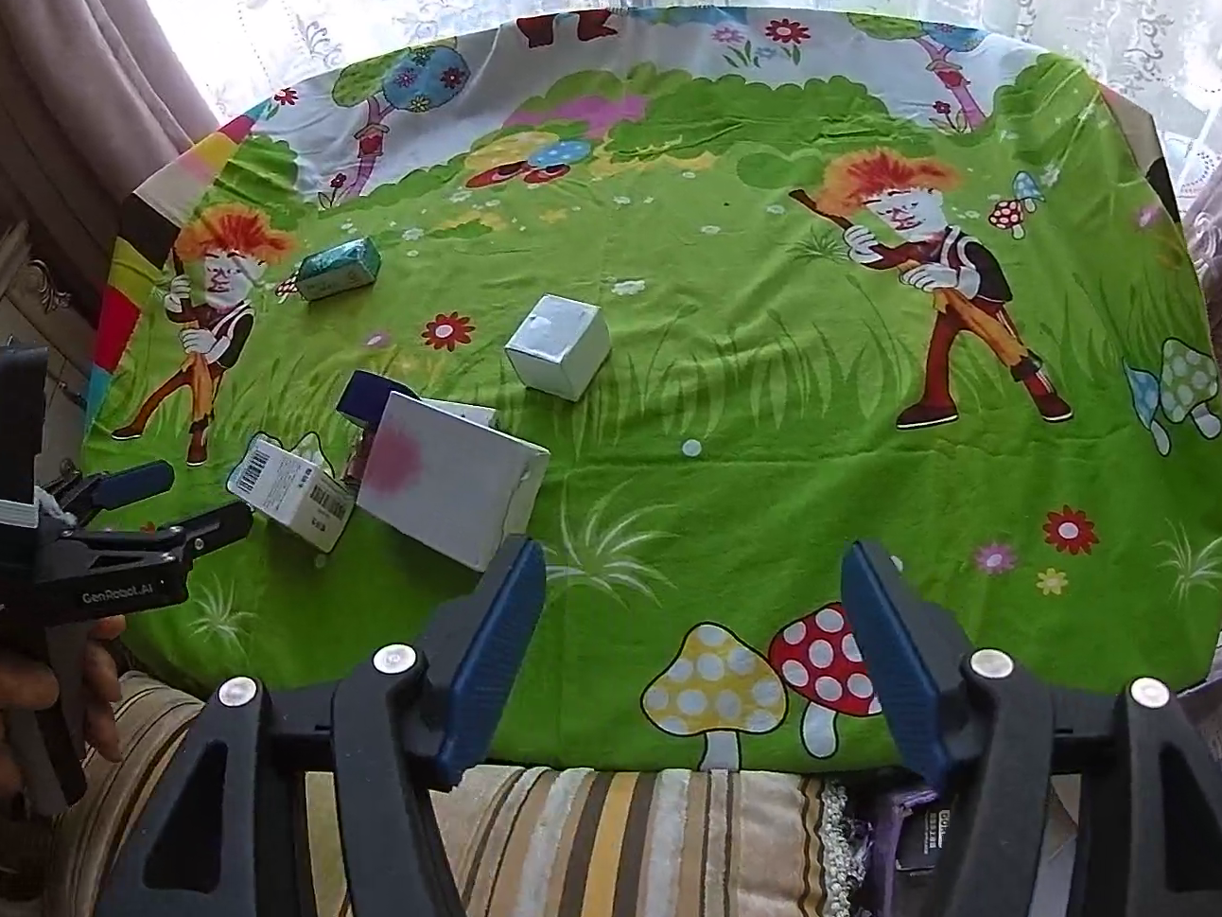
- Someone wants to drag the white cube-shaped box at (560, 342) to the teal box at (350, 265). Do they drag it right or left in the picture?
- Left.
- Does the white cube-shaped box at (560, 342) span less than 40 millimetres in width?
- No.
